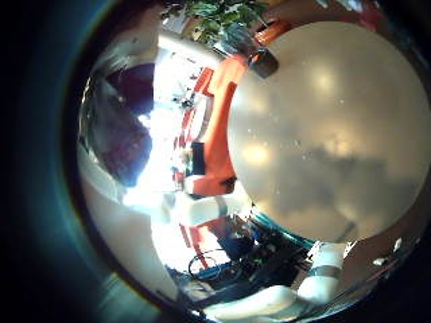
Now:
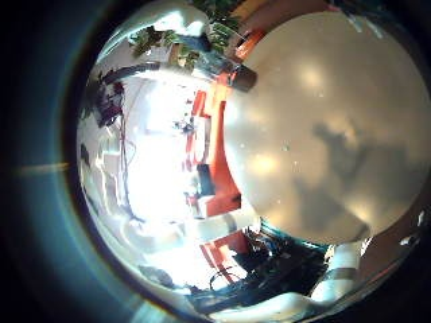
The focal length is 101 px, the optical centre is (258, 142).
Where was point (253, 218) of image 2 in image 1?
[244, 205]
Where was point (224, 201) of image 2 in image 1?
[212, 183]
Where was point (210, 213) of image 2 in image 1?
[198, 193]
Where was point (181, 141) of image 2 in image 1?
[178, 116]
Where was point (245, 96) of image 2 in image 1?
[262, 81]
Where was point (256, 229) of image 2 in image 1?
[244, 216]
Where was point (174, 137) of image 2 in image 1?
[171, 111]
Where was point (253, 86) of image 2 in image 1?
[273, 74]
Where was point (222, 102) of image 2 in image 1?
[231, 84]
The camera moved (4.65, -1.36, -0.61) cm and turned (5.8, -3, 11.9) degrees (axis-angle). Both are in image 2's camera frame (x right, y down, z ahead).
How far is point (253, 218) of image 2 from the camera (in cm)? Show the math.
In image 1: (244, 205)
Lens distortion: too large to triangulate
Estimated depth: about 41.3 cm
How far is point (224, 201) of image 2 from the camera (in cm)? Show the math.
In image 1: (212, 183)
Lens distortion: too large to triangulate
Estimated depth: about 135.3 cm
